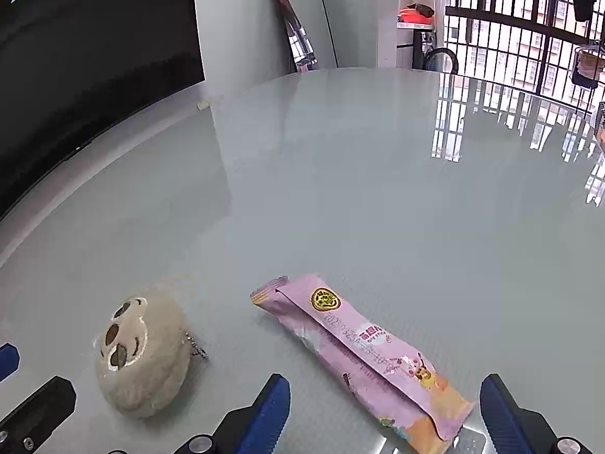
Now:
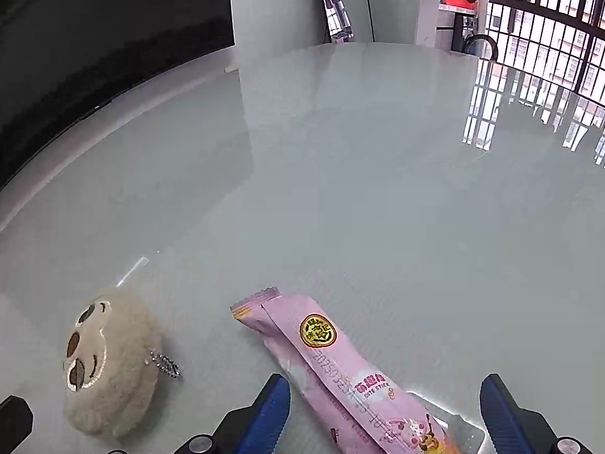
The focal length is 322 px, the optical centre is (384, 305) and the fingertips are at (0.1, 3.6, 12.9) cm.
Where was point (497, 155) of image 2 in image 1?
[468, 163]
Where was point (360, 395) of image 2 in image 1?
[364, 341]
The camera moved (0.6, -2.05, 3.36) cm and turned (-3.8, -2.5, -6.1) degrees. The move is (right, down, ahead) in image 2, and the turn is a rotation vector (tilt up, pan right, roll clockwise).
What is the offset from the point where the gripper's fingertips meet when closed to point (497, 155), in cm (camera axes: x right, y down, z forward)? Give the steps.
Match in image 1: (468, 163)
Lens distortion: too large to triangulate
Depth by eye ≈ 26.9 cm
Right of the camera ≈ 10.8 cm
Down from the camera ≈ -14.3 cm
From the fingertips = (right, down, depth) - fingertips = (10.8, -14.3, 26.9) - (0.1, 3.6, 12.9) = (10.7, -17.9, 14.0) cm
Between the fingers? no
